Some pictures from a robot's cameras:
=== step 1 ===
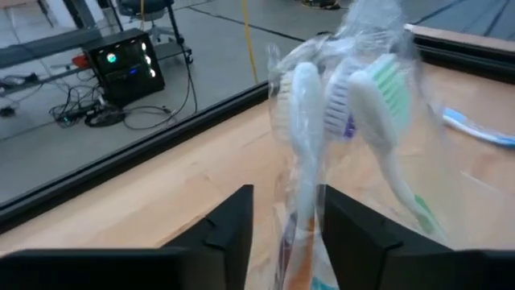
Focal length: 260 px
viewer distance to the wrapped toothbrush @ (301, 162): 10.3 centimetres
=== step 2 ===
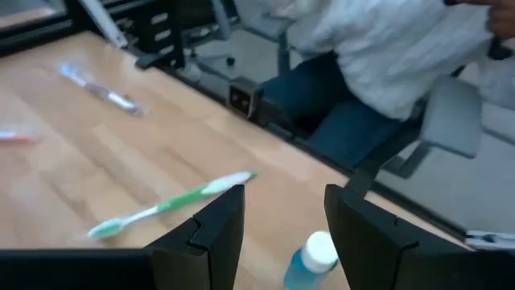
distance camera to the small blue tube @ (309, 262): 17.6 centimetres
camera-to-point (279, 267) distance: 25.0 centimetres
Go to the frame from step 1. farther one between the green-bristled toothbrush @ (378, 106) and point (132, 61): Point (132, 61)
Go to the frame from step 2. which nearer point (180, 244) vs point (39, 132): Point (180, 244)
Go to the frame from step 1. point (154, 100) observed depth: 213.7 centimetres
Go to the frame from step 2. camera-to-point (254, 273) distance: 24.6 centimetres
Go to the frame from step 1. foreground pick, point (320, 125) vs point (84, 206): Point (320, 125)
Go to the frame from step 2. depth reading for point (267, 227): 27.8 centimetres
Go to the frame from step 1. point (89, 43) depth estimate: 193.9 centimetres
